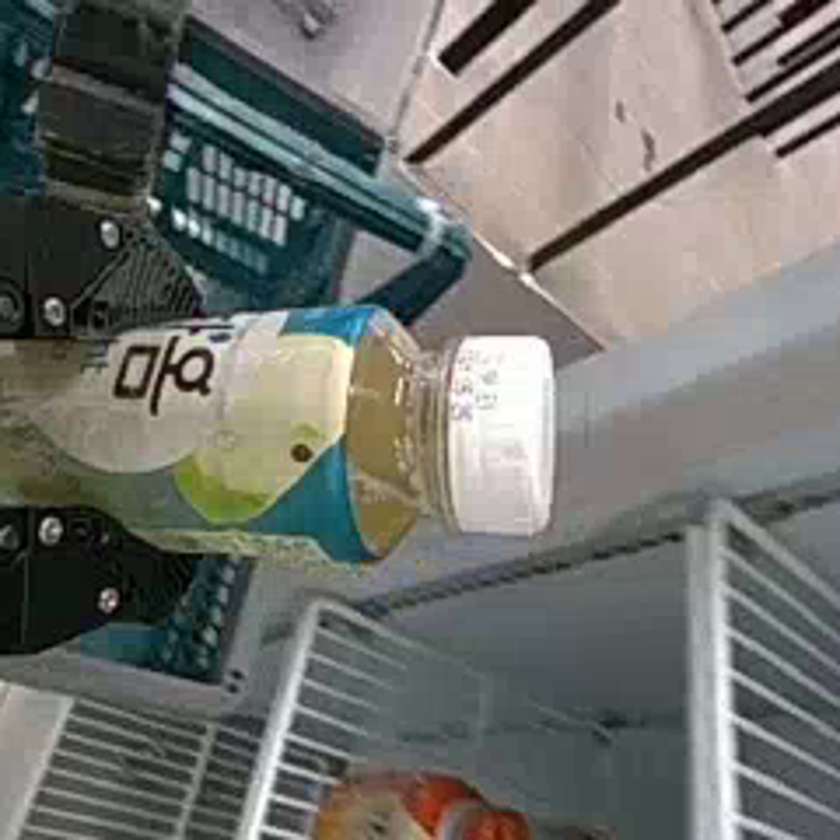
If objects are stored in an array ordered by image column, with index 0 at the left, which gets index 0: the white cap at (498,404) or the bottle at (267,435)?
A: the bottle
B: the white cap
A
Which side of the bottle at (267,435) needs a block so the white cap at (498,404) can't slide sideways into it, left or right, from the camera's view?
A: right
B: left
A
